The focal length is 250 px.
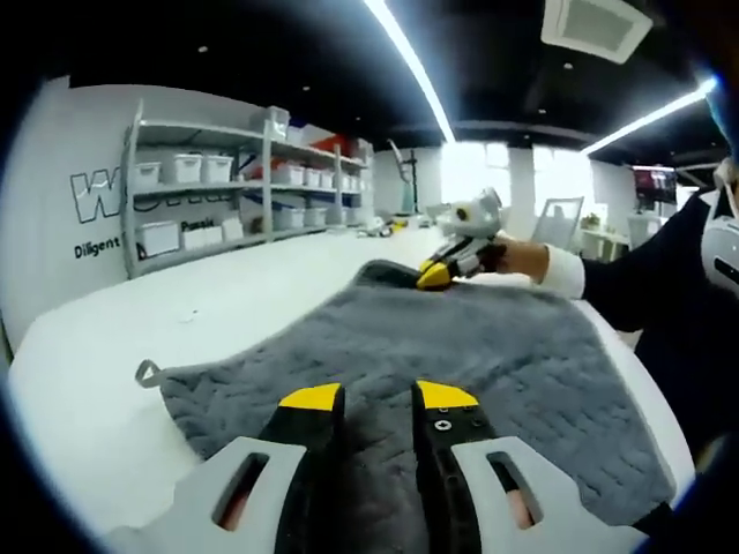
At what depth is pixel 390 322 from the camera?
0.822 feet

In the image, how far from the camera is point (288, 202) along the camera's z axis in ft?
11.512

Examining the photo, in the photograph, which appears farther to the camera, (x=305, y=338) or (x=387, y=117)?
(x=387, y=117)

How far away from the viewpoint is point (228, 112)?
7.097ft

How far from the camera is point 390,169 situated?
5.791 m

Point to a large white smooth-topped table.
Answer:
(139, 346)

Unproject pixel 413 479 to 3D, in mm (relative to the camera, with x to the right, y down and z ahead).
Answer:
(19, 99, 88)

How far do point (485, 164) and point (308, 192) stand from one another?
13.565ft

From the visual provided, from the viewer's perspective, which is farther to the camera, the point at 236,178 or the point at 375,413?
the point at 236,178

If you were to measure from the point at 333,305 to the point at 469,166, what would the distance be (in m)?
6.079

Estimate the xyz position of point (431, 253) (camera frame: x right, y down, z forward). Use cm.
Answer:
(17.6, -7.0, 74.1)

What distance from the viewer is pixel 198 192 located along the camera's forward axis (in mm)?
1999

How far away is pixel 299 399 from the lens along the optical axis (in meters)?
0.096

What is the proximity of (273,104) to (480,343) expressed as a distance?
391.9cm

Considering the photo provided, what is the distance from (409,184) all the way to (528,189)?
4.141 m

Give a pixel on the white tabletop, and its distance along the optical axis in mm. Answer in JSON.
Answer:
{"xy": [173, 335], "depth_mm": 232}

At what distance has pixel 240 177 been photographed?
7.312 feet

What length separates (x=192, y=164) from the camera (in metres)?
1.438
